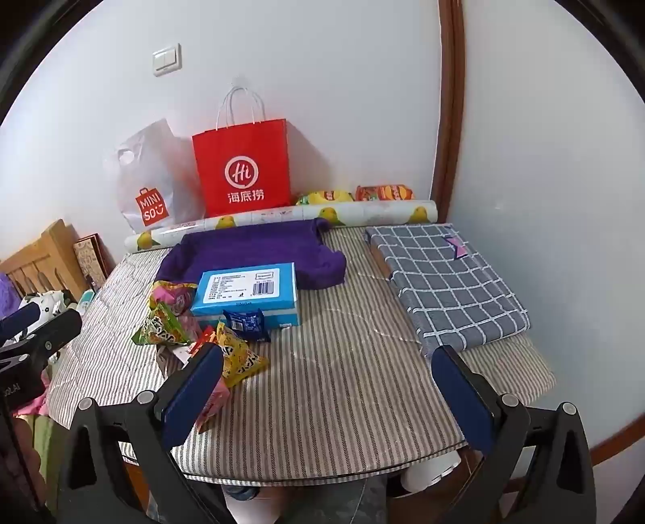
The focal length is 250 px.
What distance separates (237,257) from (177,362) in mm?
270

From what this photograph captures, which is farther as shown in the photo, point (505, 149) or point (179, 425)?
point (505, 149)

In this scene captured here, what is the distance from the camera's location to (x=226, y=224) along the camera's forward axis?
55.2 centimetres

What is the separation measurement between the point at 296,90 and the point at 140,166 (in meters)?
0.439

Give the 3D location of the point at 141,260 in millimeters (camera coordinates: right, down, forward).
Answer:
(-497, -36, 522)

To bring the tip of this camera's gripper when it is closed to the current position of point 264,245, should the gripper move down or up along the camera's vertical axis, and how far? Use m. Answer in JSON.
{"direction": "up", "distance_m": 0.102}

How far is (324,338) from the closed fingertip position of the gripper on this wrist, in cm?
22.1

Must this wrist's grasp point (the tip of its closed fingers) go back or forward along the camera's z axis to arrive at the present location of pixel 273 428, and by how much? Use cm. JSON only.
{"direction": "forward", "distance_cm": 10.9}

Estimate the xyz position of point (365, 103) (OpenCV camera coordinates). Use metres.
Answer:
(0.103, -0.469, 0.561)

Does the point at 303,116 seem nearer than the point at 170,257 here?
No

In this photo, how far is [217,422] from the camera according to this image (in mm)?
235

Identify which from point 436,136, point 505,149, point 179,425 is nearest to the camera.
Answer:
point 179,425

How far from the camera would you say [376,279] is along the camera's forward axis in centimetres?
45.0

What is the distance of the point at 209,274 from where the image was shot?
369 mm

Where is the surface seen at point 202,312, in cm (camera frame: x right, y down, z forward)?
(-17.9, 5.4, 31.9)

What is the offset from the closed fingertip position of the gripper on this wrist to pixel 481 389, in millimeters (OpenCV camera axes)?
(54, 4, -60)

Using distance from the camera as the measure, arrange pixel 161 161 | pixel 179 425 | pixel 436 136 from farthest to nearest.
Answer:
pixel 436 136, pixel 161 161, pixel 179 425

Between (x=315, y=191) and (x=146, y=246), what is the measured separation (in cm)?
51.3

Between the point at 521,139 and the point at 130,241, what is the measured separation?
1.004 meters

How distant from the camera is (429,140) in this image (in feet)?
2.111

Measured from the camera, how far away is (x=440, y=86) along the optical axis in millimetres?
525

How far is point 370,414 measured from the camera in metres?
0.253

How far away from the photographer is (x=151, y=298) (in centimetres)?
30.3

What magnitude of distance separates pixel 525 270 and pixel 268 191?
0.641 m

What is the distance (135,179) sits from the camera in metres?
0.451

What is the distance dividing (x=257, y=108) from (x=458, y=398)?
70.7cm

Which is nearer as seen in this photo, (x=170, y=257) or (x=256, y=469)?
(x=256, y=469)
